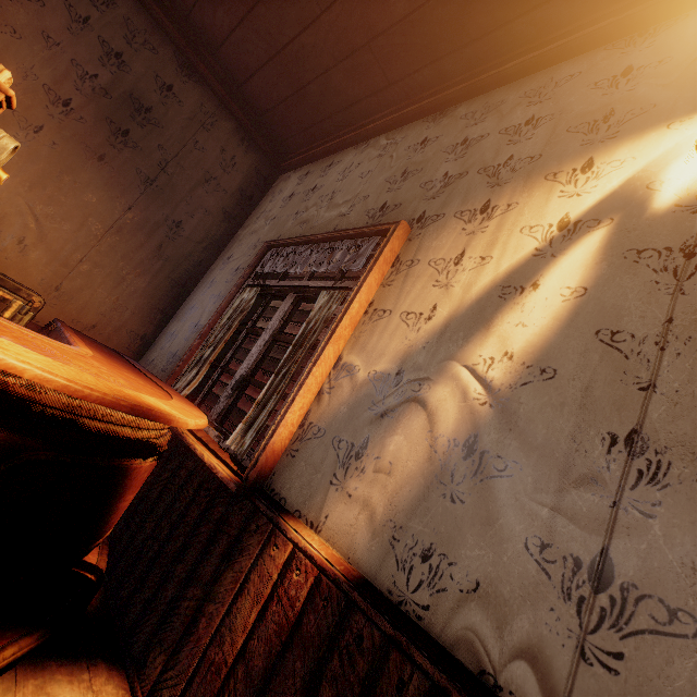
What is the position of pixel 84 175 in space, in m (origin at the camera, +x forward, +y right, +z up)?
(3.10, -2.35, 1.54)

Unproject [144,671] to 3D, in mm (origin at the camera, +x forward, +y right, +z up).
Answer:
(1374, -805, -1273)

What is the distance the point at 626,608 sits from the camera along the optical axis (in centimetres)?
76

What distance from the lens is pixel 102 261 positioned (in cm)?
329

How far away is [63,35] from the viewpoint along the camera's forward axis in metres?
2.89

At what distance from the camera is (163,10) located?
10.7 feet

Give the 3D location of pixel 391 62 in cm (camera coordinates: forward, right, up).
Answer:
(275, 34, 226)

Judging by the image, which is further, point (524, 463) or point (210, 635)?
point (210, 635)

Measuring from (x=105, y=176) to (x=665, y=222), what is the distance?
4.05 metres

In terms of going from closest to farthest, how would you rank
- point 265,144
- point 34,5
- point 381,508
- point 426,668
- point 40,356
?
point 426,668, point 40,356, point 381,508, point 34,5, point 265,144

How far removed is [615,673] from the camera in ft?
2.37

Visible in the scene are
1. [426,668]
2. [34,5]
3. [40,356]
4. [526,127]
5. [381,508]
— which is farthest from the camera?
[34,5]

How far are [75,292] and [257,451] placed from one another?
2.76 meters

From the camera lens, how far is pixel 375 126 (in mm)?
3094

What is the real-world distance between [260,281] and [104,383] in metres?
1.78

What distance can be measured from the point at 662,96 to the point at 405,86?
195 cm

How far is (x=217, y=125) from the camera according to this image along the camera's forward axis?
3.79 m

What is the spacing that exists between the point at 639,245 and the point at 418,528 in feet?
3.96

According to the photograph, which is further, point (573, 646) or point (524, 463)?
point (524, 463)

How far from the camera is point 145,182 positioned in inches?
135

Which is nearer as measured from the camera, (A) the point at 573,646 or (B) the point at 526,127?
(A) the point at 573,646

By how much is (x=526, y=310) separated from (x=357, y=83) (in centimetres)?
284

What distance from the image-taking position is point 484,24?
2264mm
